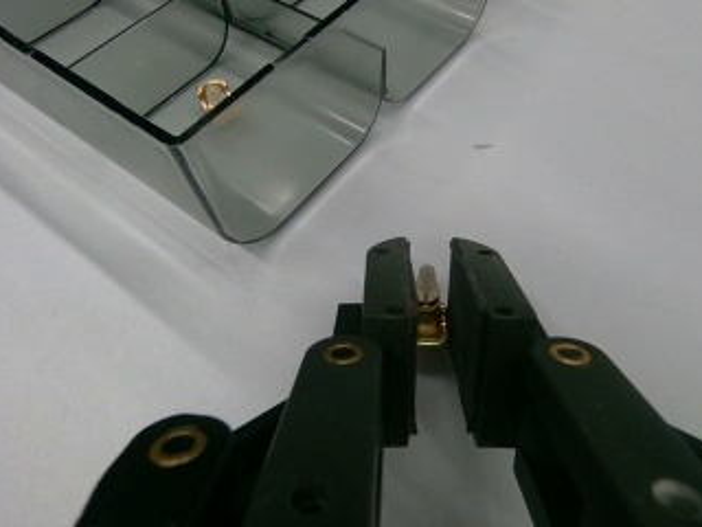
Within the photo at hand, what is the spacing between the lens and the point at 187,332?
0.383ft

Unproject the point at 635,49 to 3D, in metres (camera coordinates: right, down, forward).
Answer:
(0.096, -0.073, 0.153)

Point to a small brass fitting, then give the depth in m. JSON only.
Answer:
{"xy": [428, 301], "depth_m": 0.093}

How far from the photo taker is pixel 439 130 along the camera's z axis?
0.14m

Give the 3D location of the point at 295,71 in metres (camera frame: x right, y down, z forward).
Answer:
(-0.011, -0.039, 0.097)

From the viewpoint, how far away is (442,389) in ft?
0.34

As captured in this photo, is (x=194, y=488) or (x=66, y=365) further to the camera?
(x=66, y=365)

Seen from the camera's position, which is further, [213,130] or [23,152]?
[23,152]

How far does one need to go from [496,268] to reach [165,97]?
0.394 feet

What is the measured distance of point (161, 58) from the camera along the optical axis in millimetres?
145

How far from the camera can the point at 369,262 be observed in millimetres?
91

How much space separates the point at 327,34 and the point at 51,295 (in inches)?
3.64

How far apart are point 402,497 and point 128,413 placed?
6.2 centimetres

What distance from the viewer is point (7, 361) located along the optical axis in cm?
11.7

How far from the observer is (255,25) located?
15.2 centimetres

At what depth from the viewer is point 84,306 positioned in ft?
0.40

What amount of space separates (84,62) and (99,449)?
9.4 cm
